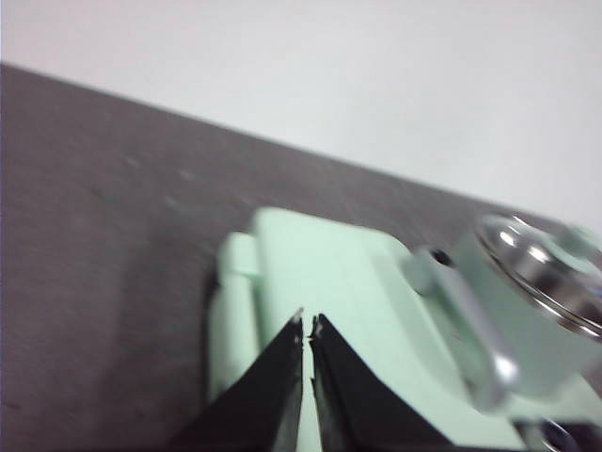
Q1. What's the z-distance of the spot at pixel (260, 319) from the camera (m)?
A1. About 0.30 metres

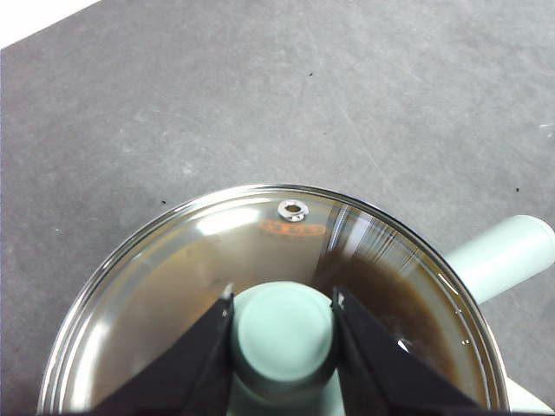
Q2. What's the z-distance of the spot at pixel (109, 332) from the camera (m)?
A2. About 0.15 metres

